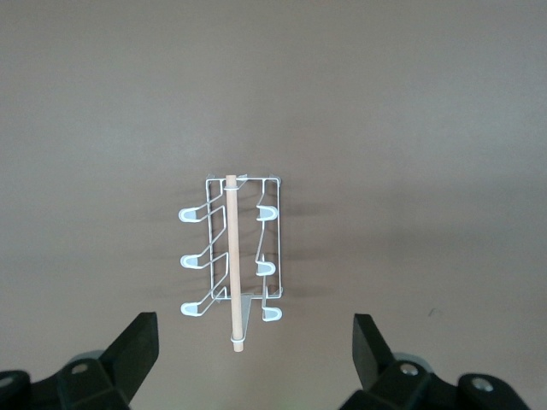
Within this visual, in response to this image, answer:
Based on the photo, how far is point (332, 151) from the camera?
1.973 ft

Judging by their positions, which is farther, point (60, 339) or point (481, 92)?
point (60, 339)

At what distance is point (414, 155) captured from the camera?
60.3 cm

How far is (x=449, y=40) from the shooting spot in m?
0.574

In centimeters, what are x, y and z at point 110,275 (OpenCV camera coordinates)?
(-31.9, 12.9, 63.4)

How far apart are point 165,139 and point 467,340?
0.702 m

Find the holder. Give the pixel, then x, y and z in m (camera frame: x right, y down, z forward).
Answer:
(232, 260), at (-0.058, 0.069, 0.448)

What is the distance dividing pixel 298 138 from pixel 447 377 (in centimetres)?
56.4

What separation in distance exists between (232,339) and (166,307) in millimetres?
235

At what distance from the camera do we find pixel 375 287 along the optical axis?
638mm

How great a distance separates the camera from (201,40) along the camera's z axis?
1.884 ft

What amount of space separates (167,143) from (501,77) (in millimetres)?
607

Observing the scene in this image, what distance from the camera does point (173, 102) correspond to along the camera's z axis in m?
0.590

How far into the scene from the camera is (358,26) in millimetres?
570

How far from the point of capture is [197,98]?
0.588m

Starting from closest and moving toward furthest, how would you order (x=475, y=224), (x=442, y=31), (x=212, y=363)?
(x=442, y=31) → (x=475, y=224) → (x=212, y=363)

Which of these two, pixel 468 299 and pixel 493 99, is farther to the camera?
pixel 468 299

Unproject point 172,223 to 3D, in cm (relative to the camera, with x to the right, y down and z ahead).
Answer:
(-19.5, 2.8, 62.1)
